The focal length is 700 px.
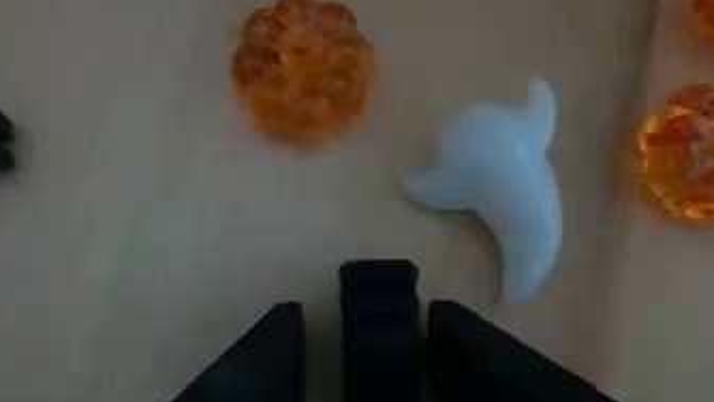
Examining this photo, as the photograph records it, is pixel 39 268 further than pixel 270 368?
Yes

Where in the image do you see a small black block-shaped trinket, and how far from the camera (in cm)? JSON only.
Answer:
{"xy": [379, 375], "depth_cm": 9.8}

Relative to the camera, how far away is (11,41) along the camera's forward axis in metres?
0.112

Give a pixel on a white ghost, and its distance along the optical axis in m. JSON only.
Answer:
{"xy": [503, 191], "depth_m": 0.110}

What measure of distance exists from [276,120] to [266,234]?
0.060ft

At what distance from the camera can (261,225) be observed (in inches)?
4.41

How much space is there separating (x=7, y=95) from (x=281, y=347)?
0.212 ft

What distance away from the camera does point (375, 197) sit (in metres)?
0.115

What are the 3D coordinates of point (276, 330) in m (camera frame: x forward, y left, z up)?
(0.093, 0.011, -0.017)

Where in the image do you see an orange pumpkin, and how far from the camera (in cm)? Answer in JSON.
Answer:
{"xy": [304, 60], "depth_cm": 11.3}

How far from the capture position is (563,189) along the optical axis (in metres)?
0.120

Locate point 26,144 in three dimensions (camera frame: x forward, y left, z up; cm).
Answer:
(10.9, 5.4, 0.9)

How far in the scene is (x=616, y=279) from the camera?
11.8 cm

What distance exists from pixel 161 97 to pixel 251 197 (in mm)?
23

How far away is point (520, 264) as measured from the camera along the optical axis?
11.2 centimetres

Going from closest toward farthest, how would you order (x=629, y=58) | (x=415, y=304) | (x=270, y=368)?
(x=270, y=368)
(x=415, y=304)
(x=629, y=58)

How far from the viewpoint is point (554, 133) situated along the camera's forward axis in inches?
4.80

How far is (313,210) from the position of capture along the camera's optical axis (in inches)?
4.47
